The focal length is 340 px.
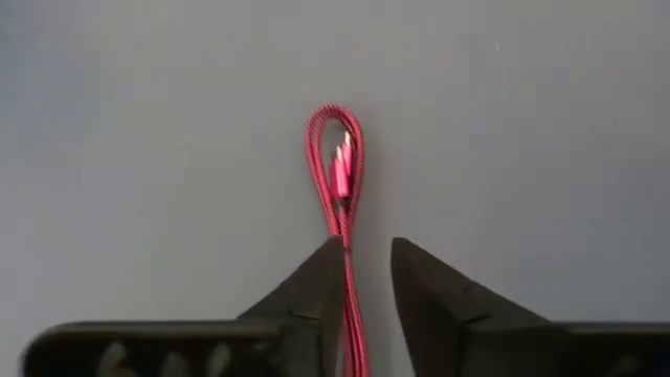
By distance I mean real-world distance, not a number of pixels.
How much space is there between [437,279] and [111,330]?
0.06 m

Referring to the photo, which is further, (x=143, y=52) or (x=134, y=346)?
(x=143, y=52)

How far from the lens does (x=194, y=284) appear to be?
0.449ft

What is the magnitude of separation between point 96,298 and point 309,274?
11.0cm

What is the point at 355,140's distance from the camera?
0.15m

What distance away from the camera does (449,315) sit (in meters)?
0.06

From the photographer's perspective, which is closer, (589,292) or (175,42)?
(589,292)

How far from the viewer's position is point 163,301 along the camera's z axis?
13.5cm

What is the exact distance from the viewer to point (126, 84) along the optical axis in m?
0.16

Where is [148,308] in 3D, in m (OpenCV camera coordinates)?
(-0.076, 0.046, 0.134)

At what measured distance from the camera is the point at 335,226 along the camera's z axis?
0.454 feet

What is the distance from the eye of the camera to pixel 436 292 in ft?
0.22

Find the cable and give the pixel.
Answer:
(337,167)

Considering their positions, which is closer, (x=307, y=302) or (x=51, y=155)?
(x=307, y=302)

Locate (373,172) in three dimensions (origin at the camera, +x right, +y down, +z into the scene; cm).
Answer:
(1.5, -0.9, 15.0)

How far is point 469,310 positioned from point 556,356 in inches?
0.99

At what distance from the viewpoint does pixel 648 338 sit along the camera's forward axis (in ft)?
0.12

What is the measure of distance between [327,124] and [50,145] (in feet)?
0.41
